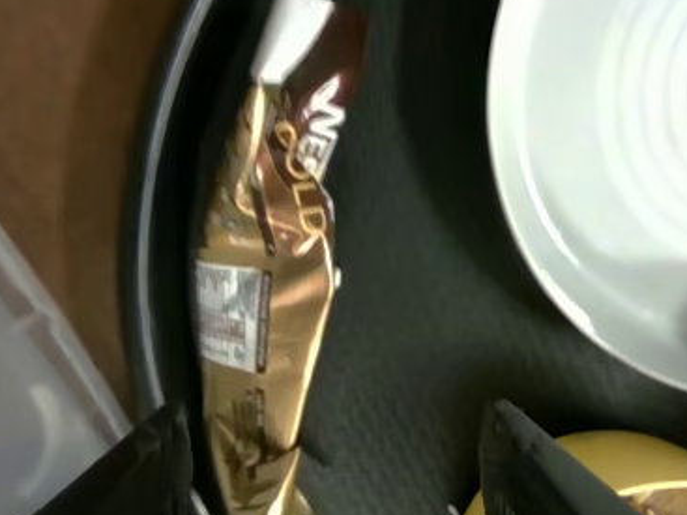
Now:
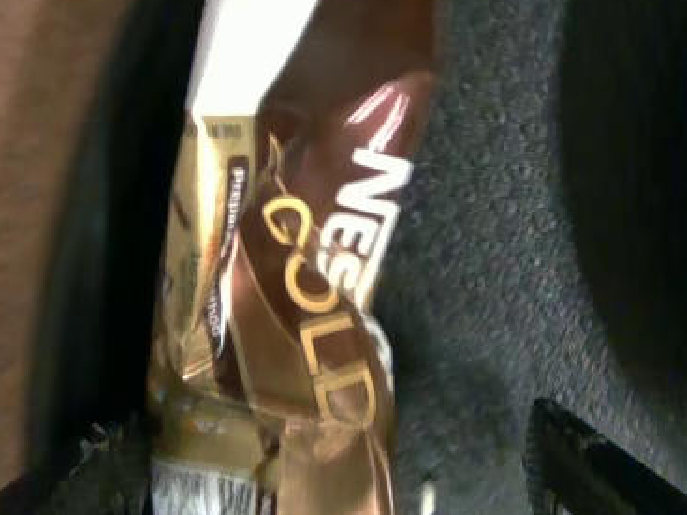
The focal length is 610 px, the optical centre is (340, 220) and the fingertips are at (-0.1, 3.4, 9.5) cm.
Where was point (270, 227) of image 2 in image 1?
[278, 137]
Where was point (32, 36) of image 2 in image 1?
[100, 22]
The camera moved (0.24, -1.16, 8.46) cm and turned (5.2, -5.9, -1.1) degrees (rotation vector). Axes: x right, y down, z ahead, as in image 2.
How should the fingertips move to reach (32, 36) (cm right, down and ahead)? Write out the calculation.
In image 1: (100, 22)
Lens distortion: small
With the camera's turn undone = (100, 22) rotated by (-5.2, 5.9, 1.1) degrees = (178, 83)
Shift in x = 178 - 32 = 146 px
Pixels from centre = 178 - 340 = -162 px
Depth = (focal length · move right - pixels from centre · move ahead) / shift = (610 · 0.24 - (-162) · 8.46) / 146 = (146.4 - (-1370.52)) / 146 = 1516.92 / 146 = 10.4 cm
Right of the camera = (x - centre x) · depth / focal length = (32 - 340) · 10.4 / 610 = -5.3 cm
Down from the camera = (y - centre y) · depth / focal length = (36 - 220) · 10.4 / 610 = -3.1 cm
Offset = (right, down, depth) - fingertips = (-5.3, -3.1, 10.4) - (-0.1, 3.4, 9.5) = (-5.2, -6.5, 0.9) cm
Between the fingers? no
